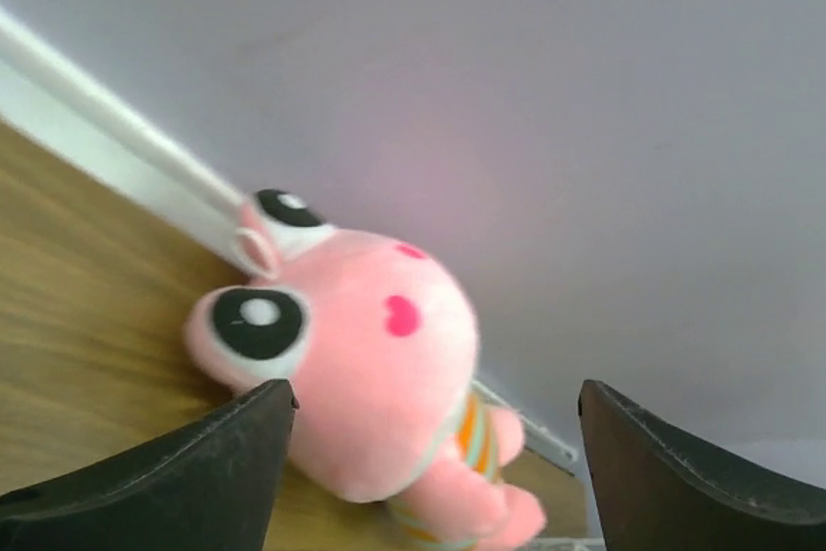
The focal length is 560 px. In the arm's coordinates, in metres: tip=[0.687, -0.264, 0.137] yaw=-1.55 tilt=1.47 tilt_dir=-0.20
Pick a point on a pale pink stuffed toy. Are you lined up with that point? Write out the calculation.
Pale pink stuffed toy: at (351, 314)
Where the gripper would land if lowered vertically: (163, 437)
Error right in the picture ≈ 0.006 m
Error up in the picture ≈ 0.034 m
Picture right, in the arm's axes = (cos(yaw), sin(yaw)) = (cos(-1.55), sin(-1.55)) = (0.021, -1.000)
Picture up, in the arm's axes = (-sin(yaw), cos(yaw)) = (1.000, 0.021)
Move = error right × picture right + error up × picture up = 0.006 × (0.021, -1.000) + 0.034 × (1.000, 0.021) = (0.034, -0.005) m
Target = tip + move = (0.687, -0.264) + (0.034, -0.005) = (0.721, -0.269) m
Length of the move = √(0.034² + (-0.005)²) = 0.034 m
Lined up (within 0.02 m)? 0.034 ≥ 0.02, so no
